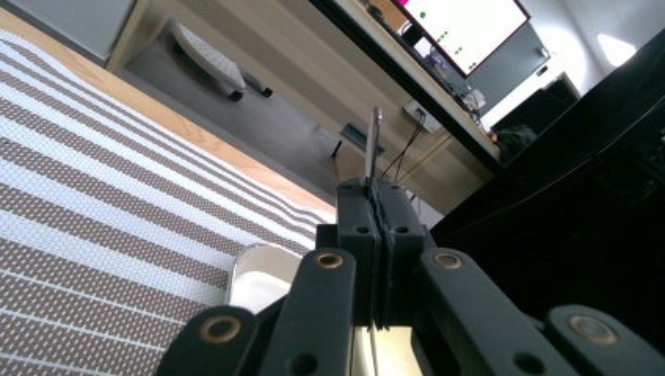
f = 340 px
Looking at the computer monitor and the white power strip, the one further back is the computer monitor.
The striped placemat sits 15.6 cm from the camera.
